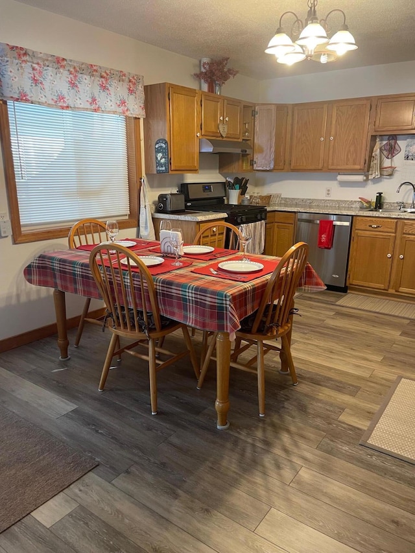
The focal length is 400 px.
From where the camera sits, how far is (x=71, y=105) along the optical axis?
10.8 feet

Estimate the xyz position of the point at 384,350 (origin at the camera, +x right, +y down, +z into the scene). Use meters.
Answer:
(1.42, 0.59, 3.22)

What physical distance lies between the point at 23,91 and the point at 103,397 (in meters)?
2.29

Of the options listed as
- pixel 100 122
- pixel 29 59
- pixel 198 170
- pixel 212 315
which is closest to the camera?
pixel 212 315

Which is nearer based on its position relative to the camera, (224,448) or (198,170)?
(224,448)

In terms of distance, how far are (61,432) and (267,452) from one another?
1108 mm

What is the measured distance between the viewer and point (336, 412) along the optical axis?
2.38 m

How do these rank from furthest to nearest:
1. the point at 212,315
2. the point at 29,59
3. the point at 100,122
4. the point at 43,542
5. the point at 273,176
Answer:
the point at 273,176
the point at 100,122
the point at 29,59
the point at 212,315
the point at 43,542

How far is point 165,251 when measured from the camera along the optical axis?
2662 mm

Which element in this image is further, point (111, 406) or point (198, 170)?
point (198, 170)

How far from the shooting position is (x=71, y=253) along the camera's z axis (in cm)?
280

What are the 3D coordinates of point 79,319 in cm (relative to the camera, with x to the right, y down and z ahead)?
(-117, 39, 366)

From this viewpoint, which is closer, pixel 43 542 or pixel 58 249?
pixel 43 542

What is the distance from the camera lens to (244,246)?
105 inches

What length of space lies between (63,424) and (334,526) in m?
1.48

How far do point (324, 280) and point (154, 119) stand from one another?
2.67m

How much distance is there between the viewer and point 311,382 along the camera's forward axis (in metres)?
2.71

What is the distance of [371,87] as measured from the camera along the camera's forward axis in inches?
188

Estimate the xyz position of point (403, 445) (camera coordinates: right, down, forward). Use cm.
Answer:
(102, 88, 209)

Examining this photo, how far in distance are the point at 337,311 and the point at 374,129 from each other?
2175 millimetres

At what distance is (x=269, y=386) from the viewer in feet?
8.73

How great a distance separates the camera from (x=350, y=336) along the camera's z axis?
11.4 feet

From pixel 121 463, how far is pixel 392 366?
81.0 inches
